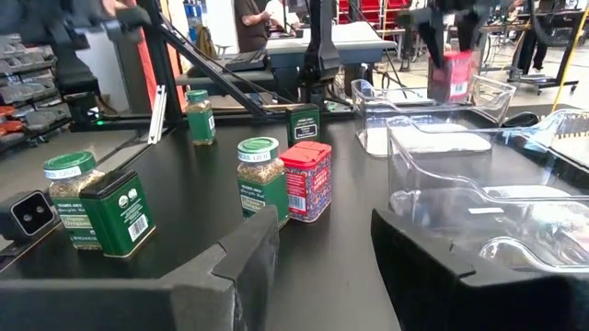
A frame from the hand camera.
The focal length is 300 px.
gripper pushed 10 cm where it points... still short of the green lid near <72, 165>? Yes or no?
yes
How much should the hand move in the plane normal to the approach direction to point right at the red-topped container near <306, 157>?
left: 0.001 m / down: 0.057 m
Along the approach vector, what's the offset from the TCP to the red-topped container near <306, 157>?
0.241 m
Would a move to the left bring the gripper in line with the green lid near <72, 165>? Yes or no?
yes
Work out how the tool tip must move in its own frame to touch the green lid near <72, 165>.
left: 0.250 m / down: 0.050 m / forward: 0.196 m
